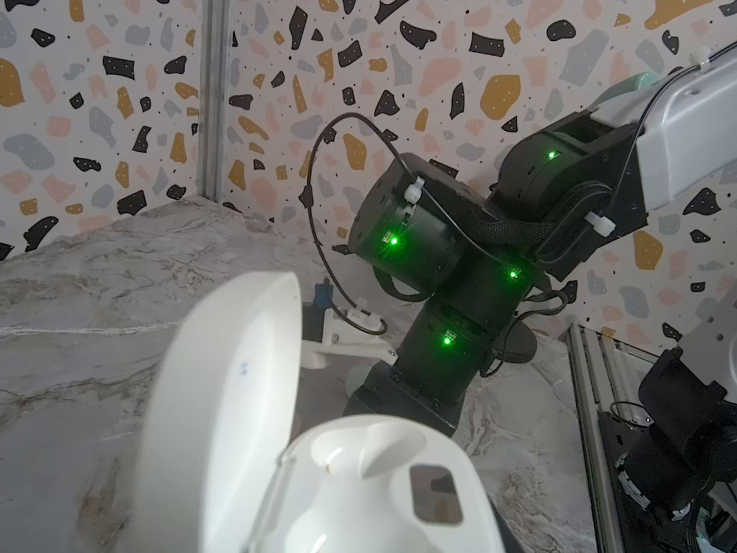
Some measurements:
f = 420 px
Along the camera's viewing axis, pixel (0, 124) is 485mm out.
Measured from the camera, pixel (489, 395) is 507mm away.
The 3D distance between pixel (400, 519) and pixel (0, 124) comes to 629mm.
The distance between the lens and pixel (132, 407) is 376mm.
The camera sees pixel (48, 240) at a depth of 583mm.
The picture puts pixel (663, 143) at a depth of 231mm.
